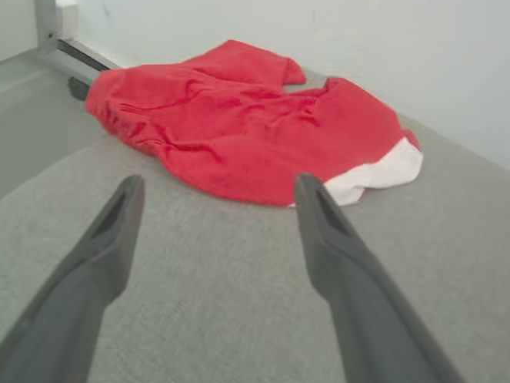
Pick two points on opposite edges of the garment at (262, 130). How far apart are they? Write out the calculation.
True size ≈ 31.1 cm
Endpoints: (100, 74), (410, 182)
Size in pixels = √((410 - 100)² + (182 - 74)²) = 328 px
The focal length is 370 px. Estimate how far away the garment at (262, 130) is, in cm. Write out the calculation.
Distance from the camera = focal length · true size / size in pixels = 370 · 31.1 / 328 = 35.1 cm
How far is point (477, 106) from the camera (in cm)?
56.8
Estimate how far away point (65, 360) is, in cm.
6.2
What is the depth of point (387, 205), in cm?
32.5
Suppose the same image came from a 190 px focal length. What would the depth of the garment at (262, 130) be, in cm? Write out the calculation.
Distance from the camera = focal length · true size / size in pixels = 190 · 31.1 / 328 = 18.0 cm
